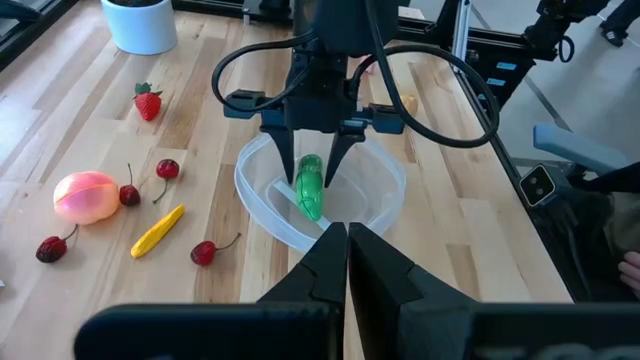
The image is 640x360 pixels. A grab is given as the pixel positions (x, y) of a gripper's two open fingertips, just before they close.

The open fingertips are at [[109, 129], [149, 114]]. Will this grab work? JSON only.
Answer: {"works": false, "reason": "finger_hits_object"}

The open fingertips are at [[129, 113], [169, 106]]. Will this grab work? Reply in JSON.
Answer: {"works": true}

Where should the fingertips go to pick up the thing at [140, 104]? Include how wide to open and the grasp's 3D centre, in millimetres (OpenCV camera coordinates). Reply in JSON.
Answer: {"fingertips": [[129, 113], [165, 100]], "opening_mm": 50, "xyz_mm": [-239, -105, 440]}

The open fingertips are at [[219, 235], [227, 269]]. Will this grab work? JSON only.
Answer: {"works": false, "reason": "slips"}

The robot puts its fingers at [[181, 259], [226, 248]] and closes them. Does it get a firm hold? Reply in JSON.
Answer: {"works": true}

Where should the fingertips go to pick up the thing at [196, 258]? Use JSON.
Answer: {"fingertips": [[181, 263], [226, 248]]}

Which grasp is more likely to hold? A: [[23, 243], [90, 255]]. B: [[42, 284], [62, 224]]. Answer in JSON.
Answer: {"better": "A", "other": "blocked"}

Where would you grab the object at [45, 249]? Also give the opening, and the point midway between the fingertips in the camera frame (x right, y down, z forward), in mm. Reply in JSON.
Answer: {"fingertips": [[32, 249], [76, 255]], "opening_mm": 40, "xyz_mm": [-254, 66, 303]}

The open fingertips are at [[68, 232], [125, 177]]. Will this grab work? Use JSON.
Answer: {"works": true}

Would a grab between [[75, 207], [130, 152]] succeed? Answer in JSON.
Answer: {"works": false, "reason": "finger_hits_object"}

